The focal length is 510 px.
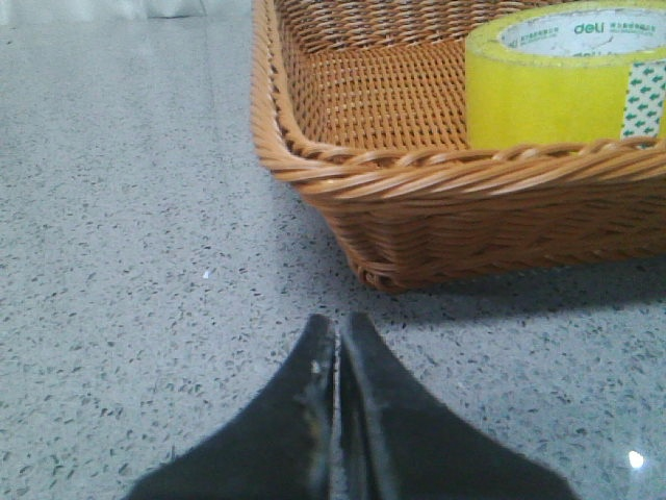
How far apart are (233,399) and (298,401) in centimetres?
9.6

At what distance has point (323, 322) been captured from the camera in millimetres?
104

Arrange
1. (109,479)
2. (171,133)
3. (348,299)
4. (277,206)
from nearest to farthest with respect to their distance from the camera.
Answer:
(109,479) < (348,299) < (277,206) < (171,133)

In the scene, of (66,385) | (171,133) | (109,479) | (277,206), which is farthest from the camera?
(171,133)

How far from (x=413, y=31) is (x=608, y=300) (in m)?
0.300

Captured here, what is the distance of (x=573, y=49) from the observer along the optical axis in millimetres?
274

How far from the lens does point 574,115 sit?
8.16 inches

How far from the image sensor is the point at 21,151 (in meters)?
0.313

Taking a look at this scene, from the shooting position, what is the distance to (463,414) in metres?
0.153

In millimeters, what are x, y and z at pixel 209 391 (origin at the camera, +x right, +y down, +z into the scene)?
(-39, 51, 164)

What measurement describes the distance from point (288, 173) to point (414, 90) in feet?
0.754

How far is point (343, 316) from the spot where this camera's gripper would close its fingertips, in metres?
0.072

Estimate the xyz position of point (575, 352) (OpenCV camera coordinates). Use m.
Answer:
(0.080, 0.041, 0.171)

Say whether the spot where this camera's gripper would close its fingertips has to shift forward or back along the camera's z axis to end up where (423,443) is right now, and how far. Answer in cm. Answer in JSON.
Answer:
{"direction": "back", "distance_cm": 5.3}

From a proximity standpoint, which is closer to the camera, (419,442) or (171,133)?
(419,442)

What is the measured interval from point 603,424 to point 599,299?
0.181 feet

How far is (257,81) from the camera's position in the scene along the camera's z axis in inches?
8.01

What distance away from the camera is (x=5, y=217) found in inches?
9.95

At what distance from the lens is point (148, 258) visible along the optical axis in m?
0.221

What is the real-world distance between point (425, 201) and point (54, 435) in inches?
5.05

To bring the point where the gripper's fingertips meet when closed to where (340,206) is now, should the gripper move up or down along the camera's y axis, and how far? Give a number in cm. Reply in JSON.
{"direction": "up", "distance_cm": 3.9}

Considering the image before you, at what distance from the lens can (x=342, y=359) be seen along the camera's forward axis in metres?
0.093

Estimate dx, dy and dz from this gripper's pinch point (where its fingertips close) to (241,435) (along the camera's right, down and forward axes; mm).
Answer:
(-11, -8, -53)

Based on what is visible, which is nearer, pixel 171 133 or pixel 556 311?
pixel 556 311

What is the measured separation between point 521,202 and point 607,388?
0.213 feet

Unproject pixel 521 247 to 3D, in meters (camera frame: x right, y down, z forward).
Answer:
(0.067, 0.006, 0.184)

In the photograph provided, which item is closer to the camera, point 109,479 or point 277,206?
point 109,479
